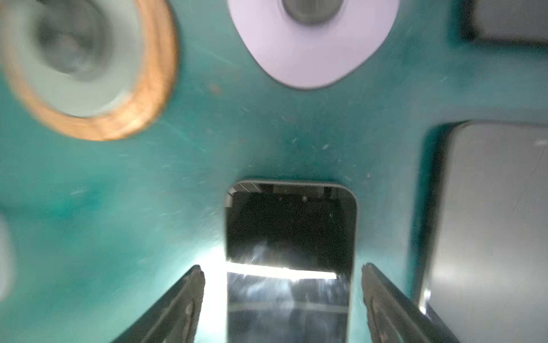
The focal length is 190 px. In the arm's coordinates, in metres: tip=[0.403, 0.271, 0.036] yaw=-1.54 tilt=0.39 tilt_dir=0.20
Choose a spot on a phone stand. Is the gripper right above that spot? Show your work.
Phone stand: pixel (311, 50)
Where the gripper would land: (278, 258)
Offset right in the image ≈ 0.016 m
Offset up in the image ≈ 0.110 m
Image right, in the arm's axes = (cos(yaw), sin(yaw)) = (cos(-1.54), sin(-1.54)) = (0.031, -1.000)
Image up, in the arm's axes = (-sin(yaw), cos(yaw)) = (1.000, 0.031)
Move = offset right · image right + offset up · image up = 0.016 · (0.031, -1.000) + 0.110 · (1.000, 0.031) = (0.110, -0.013) m
New position = tip + move = (0.403, 0.271) + (0.110, -0.013) = (0.513, 0.258) m
Length of the move = √(0.110² + (-0.013)²) = 0.111 m
Lined up (within 0.02 m)? 0.111 ≥ 0.02, so no
